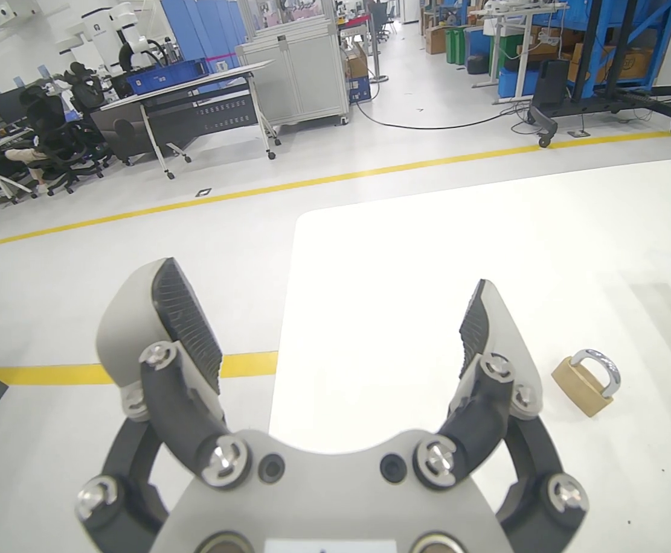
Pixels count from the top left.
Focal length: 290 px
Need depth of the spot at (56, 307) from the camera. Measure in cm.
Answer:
Around 178.2 cm.
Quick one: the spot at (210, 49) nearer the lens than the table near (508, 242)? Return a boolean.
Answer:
False
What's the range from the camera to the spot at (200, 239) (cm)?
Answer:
Around 199.7 cm.
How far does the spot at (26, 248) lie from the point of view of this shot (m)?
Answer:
Around 2.504 m.
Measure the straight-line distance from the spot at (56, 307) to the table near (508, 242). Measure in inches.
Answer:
Around 97.5 in.
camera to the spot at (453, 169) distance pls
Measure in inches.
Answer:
Around 78.6 in.
